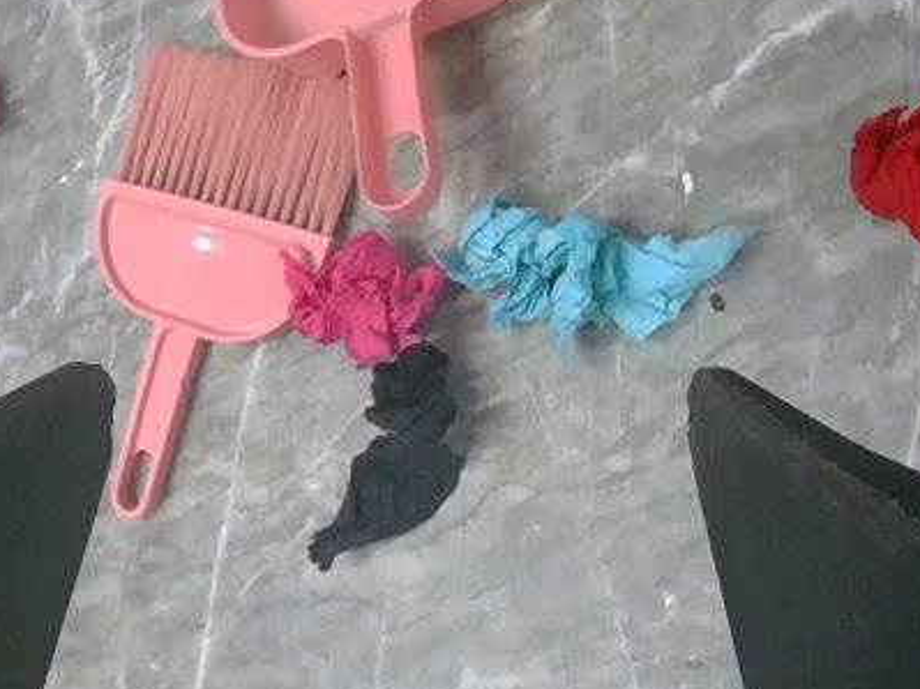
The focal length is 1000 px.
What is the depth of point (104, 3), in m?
0.46
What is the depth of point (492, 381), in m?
0.35
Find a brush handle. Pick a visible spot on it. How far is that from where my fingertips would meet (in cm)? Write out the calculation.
Where the fingertips would meet: at (392, 384), depth ≈ 14.9 cm
Brush handle: at (137, 482), depth ≈ 41.2 cm
Ahead = object depth - fingertip depth = 41.2 - 14.9 = 26.3 cm
Right of the fingertips ≈ -11.6 cm
Down from the fingertips ≈ 7.4 cm
Total distance = √(ahead² + right² + down²) = √(26.3² + (-11.6)² + 7.4²) = 29.7 cm
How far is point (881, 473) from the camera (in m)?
0.10
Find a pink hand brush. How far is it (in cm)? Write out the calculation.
Location: (227, 194)
Edges: (116, 512), (268, 65)
Span in the image = √((268 - 116)² + (512 - 65)²) = 472 px
Physical span ≈ 19.3 cm
Depth = focal length · physical span / span in the image = 1000 · 19.3 / 472 = 40.9 cm
